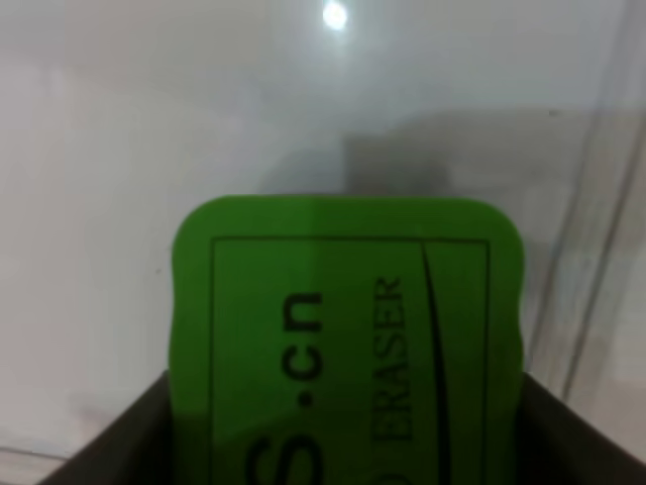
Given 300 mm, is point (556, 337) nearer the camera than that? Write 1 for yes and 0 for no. 1
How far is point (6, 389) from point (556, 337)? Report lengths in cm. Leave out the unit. 15.0
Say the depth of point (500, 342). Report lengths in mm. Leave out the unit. 95
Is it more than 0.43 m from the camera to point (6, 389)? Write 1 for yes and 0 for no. 0
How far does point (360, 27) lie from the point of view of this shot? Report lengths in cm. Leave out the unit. 13.9
